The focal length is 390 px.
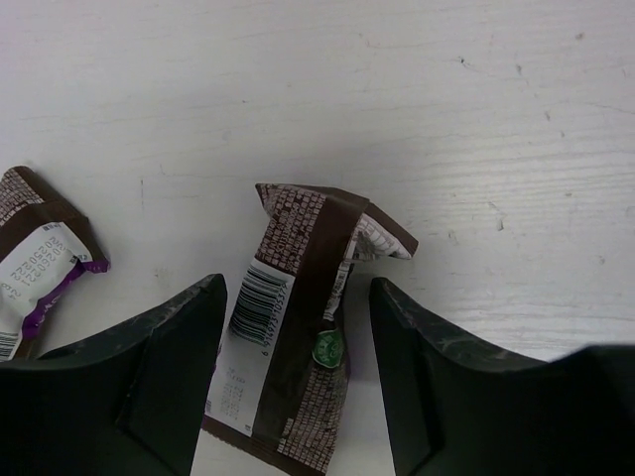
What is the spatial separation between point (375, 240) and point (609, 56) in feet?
0.323

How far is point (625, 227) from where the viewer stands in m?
0.131

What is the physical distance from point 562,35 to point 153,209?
0.167 meters

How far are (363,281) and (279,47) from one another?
0.316 feet

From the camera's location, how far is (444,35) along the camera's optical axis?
0.136 metres

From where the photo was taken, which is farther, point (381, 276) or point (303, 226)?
point (381, 276)

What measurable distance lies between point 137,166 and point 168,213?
0.025 metres

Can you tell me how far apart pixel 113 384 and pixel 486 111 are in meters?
0.138

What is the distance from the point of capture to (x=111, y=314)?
180mm

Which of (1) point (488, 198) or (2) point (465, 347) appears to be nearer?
(2) point (465, 347)

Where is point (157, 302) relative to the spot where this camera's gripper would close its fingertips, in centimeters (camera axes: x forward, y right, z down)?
(2.4, -6.3, 1.1)

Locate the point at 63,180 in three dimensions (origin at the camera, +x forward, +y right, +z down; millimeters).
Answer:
(177, -114, -28)

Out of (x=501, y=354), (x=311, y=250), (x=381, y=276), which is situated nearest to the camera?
(x=501, y=354)

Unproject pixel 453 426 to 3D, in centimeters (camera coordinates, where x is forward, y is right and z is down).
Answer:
(6.1, 2.3, 2.9)

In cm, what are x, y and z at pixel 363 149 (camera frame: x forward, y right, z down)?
(14.7, 2.0, -3.5)

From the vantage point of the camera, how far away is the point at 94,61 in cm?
16.8

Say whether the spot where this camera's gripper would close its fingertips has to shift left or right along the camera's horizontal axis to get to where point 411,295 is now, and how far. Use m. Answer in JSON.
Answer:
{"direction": "right", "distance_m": 0.044}

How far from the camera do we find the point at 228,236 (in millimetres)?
163

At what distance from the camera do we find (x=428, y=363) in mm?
73

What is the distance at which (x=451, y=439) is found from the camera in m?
0.064

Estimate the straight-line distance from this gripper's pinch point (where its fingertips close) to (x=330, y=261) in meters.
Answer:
0.033

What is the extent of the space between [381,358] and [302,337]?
0.086 feet

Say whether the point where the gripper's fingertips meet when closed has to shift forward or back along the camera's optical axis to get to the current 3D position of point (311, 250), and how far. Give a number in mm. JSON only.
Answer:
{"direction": "back", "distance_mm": 27}

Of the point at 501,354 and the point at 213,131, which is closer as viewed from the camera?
the point at 501,354

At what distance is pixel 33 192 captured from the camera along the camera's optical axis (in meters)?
0.167

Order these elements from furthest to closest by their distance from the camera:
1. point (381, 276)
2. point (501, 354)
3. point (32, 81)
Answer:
point (32, 81), point (381, 276), point (501, 354)

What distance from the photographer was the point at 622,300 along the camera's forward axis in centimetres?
13.4
